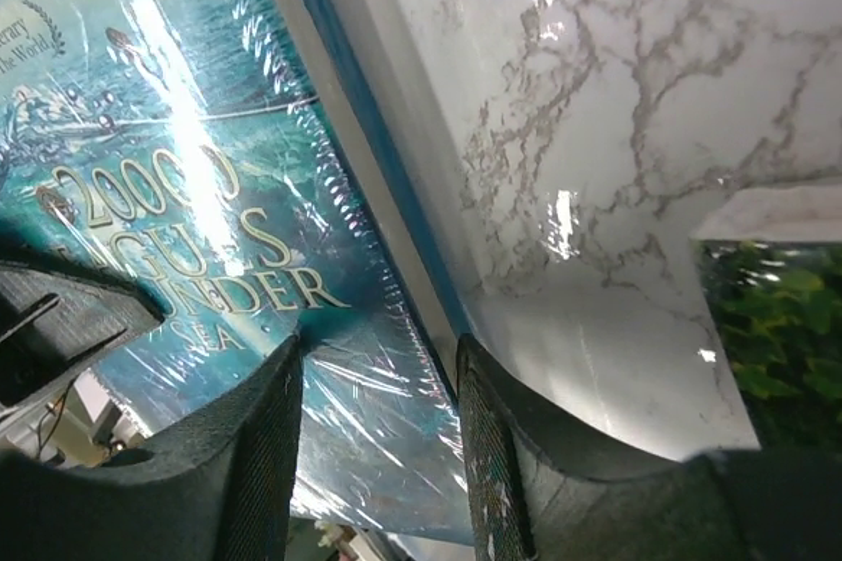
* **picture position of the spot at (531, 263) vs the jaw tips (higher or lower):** higher
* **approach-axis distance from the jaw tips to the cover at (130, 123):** 2.9 centimetres
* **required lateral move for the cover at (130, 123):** left
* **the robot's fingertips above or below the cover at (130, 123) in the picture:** below
